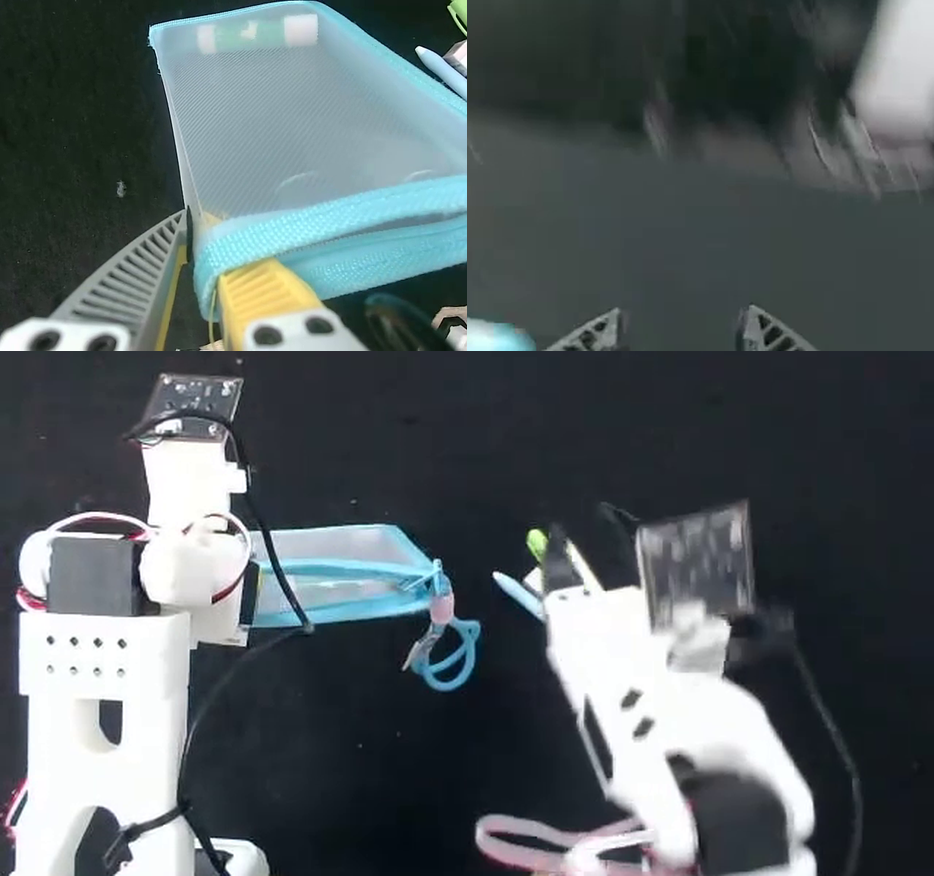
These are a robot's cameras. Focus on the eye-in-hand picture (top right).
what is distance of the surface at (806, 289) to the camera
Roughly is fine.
40 cm
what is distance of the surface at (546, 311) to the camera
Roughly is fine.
38 cm
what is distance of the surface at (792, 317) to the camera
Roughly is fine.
39 cm
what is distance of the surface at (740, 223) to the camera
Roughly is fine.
45 cm
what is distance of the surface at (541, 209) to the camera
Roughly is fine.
44 cm
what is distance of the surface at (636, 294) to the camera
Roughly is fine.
39 cm
